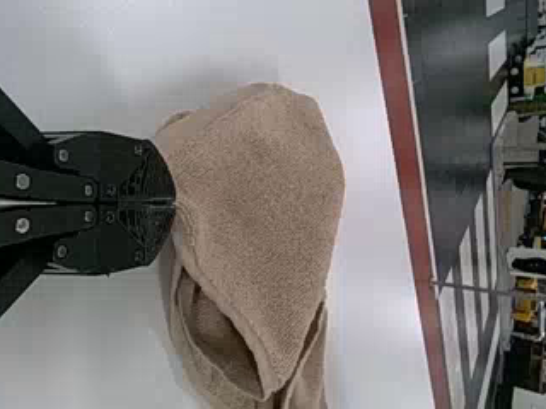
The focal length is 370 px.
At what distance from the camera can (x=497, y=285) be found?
650.4cm

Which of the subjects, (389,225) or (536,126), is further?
(536,126)

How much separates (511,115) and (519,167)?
2.006m

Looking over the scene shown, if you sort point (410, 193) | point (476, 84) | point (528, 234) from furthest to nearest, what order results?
point (528, 234) → point (476, 84) → point (410, 193)

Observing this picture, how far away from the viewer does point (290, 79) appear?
1.274 feet

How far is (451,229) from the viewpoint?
394.2cm

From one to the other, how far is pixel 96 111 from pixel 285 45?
0.666 feet

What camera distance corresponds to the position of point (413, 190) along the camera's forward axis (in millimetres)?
2960

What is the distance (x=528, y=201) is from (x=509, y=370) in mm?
4802

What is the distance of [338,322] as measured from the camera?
1.534 feet

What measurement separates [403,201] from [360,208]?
2452 millimetres

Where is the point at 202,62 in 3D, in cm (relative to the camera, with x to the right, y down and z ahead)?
(-6.0, -12.3, 32.2)

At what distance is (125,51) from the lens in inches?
10.97

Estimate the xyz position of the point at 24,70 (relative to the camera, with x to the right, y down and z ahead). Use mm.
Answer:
(-153, -83, 237)

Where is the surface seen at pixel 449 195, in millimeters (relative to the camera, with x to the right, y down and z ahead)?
(1915, -102, 3871)

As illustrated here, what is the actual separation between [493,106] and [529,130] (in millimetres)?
2825

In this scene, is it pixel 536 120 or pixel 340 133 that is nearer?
pixel 340 133

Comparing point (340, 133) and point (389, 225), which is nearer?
point (340, 133)

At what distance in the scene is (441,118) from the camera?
353.0cm

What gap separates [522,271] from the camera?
251.30 inches

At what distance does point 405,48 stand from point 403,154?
80.5 cm

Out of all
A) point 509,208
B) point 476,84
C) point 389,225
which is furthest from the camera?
point 509,208

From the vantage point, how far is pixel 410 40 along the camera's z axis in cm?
281.6
